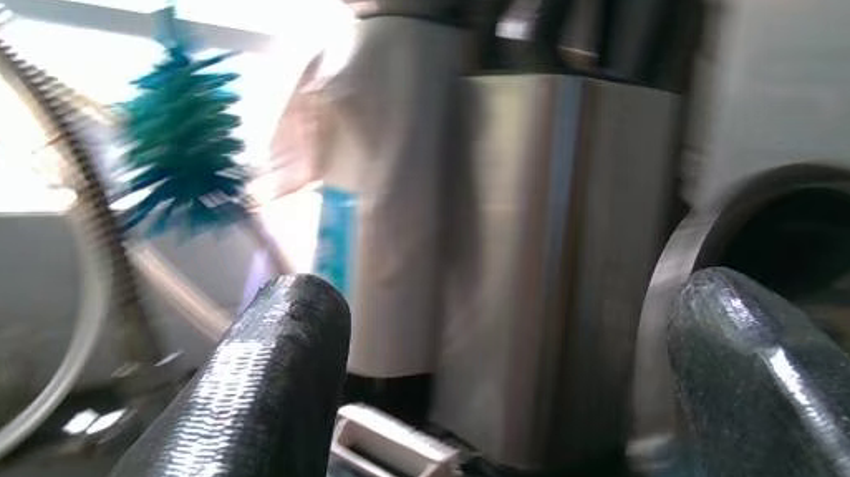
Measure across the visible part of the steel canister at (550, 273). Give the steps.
Physical size ≈ 21.3 cm
Endpoints: (525, 470), (576, 77)
Size in the image = √((576 − 525)² + (470 − 77)²) = 396 px
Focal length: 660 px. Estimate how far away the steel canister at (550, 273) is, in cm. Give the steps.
Distance = focal length × physical size ÷ size in the image = 660 × 21.3 ÷ 396 = 35.5 cm
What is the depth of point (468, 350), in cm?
38.4
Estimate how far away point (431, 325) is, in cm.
41.3
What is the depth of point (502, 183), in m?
0.360
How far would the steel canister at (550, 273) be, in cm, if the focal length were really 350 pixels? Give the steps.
Distance = focal length × physical size ÷ size in the image = 350 × 21.3 ÷ 396 = 18.8 cm
